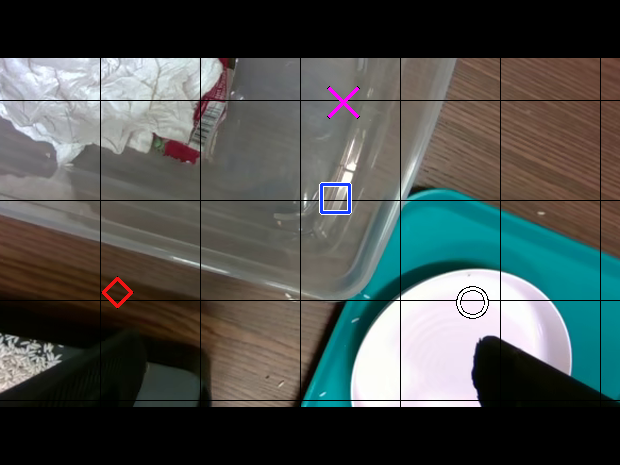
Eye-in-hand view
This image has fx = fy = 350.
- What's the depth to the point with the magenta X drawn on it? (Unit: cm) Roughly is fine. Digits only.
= 25
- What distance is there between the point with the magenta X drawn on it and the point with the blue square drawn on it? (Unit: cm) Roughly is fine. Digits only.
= 7
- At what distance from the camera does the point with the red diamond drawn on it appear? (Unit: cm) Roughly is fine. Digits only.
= 26
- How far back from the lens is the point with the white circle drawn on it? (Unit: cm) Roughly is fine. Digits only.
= 29
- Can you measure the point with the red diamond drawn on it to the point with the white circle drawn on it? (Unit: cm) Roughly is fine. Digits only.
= 28
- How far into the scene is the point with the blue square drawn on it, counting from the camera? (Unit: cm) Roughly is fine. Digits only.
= 26
